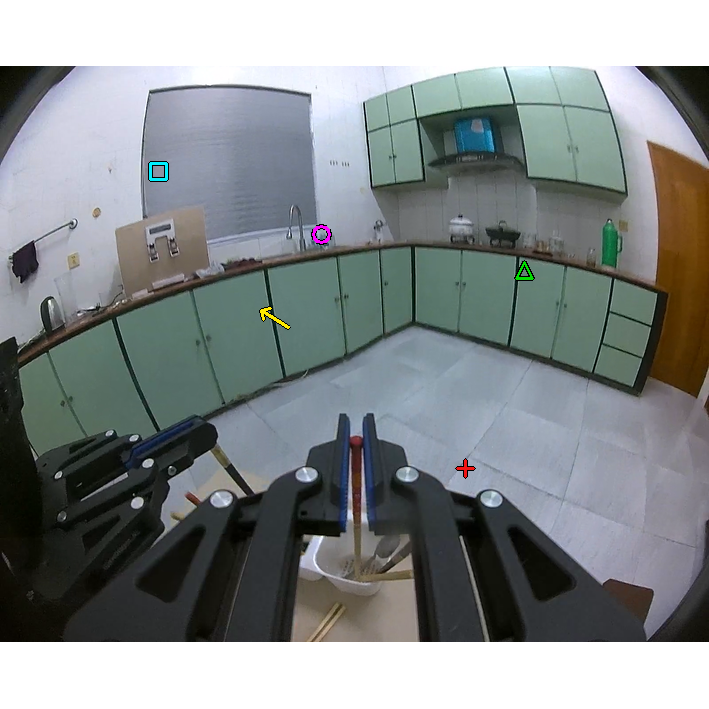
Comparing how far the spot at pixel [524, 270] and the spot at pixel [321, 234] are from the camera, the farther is the spot at pixel [321, 234].
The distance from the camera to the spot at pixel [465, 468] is 1.01 m.
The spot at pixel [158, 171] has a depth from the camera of 1.12 m.
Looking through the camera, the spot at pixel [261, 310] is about 1.46 m away.
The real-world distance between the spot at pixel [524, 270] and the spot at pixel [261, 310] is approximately 1.75 m.
